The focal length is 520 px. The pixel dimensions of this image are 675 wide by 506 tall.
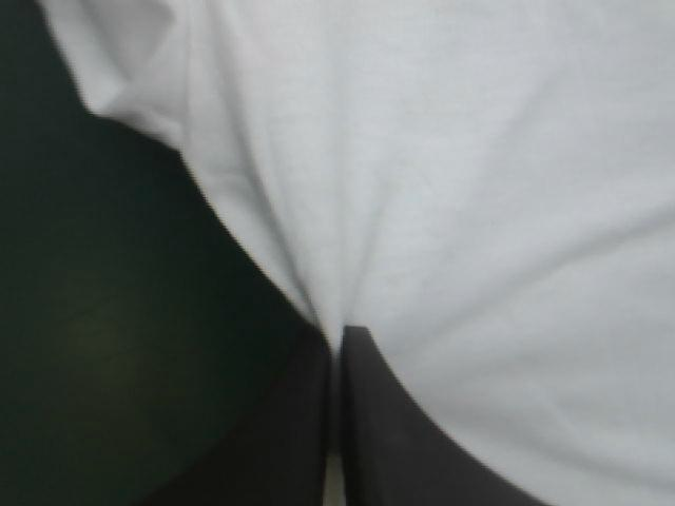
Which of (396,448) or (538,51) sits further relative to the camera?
(538,51)

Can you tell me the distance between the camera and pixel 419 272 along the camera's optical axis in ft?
0.488

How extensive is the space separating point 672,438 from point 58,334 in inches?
7.67

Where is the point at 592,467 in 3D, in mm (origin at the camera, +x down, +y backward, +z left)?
(77, -168, -83)

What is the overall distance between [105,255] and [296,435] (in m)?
0.103

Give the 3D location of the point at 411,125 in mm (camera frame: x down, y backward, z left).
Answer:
(-29, -150, -23)

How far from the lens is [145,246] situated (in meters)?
0.154

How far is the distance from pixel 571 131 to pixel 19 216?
0.163 m

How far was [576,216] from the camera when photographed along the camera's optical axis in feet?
0.526

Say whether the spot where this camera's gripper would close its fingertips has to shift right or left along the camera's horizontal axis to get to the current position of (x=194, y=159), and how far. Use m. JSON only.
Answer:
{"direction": "left", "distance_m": 0.038}

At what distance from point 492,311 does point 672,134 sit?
0.078 m

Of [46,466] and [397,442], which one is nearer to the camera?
[397,442]

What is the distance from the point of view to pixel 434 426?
7.8 centimetres

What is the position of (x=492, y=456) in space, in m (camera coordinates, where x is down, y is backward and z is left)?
(0.072, -0.164, -0.049)

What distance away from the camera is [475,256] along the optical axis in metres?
0.154

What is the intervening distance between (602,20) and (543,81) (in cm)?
2.4

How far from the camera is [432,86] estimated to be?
0.151 meters

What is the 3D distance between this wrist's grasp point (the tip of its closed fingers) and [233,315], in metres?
0.052

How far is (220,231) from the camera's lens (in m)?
0.155

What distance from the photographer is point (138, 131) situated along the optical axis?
0.479ft

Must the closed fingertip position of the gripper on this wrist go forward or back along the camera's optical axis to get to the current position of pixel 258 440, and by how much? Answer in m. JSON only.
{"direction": "back", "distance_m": 0.047}

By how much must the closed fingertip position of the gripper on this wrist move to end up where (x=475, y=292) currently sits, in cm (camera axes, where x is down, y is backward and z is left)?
(-1.2, -3.4, -4.0)

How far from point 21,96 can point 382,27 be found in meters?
0.099

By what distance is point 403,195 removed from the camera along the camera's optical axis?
0.490 ft
